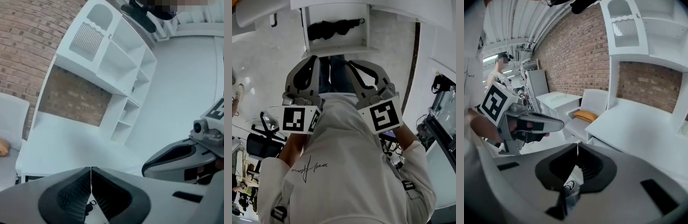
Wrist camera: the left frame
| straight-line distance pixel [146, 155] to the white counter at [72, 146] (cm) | 104 |
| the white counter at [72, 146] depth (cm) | 49 |
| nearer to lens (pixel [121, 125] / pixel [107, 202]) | pixel [107, 202] |
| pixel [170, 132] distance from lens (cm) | 108 |
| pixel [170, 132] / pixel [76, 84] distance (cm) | 121 |
